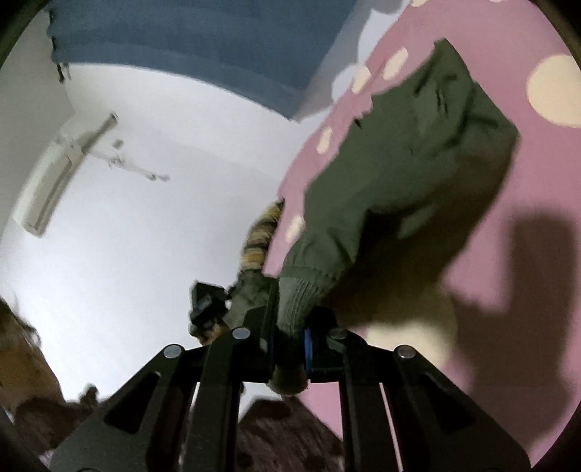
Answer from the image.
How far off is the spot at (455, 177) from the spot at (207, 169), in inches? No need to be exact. 58 inches
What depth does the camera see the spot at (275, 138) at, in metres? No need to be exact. 1.21 metres
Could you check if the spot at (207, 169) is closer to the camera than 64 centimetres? no
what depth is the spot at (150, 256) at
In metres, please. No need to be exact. 1.10 metres
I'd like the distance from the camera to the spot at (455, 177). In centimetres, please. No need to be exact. 15 centimetres
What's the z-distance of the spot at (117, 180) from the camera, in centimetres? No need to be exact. 113 centimetres
